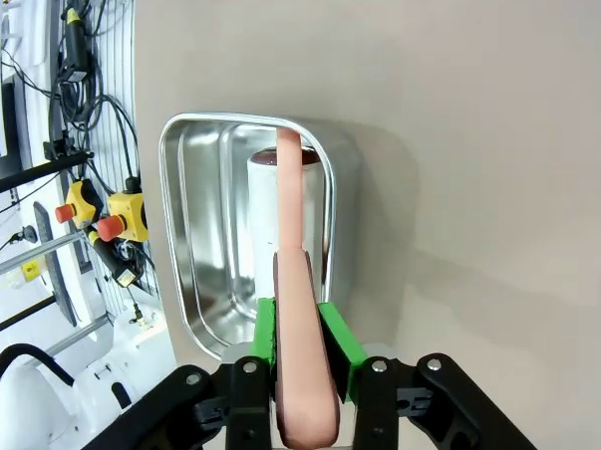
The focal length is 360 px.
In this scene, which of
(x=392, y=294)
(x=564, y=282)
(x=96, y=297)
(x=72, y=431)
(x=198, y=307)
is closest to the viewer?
(x=564, y=282)

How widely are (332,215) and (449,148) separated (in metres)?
0.077

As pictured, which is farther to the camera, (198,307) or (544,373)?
(198,307)

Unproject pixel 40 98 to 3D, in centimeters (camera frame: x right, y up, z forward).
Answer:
(-64.9, 31.9, 69.7)

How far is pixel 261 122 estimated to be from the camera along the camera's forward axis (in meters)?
0.173

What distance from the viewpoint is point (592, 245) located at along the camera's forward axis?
0.493 feet

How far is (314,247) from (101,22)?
65.5 centimetres

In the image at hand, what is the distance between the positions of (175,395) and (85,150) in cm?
75.5

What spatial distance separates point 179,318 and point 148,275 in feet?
1.153

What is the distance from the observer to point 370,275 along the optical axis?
0.236 metres

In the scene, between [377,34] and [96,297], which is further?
[96,297]

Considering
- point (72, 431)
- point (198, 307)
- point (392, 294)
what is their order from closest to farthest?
point (392, 294) → point (198, 307) → point (72, 431)

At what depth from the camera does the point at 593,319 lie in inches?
6.22

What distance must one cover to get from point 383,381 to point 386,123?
14.7 cm

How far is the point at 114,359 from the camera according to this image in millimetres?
598

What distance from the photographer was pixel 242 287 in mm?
305

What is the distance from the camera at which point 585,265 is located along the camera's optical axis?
155 mm

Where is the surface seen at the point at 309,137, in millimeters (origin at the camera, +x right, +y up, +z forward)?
(4, 39, 160)

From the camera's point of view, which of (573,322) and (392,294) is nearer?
(573,322)

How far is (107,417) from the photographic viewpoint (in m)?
0.532

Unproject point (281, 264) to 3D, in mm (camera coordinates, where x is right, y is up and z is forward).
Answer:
(-8, -17, 155)

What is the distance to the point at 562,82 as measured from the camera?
0.448ft

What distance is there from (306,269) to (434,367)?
67 mm
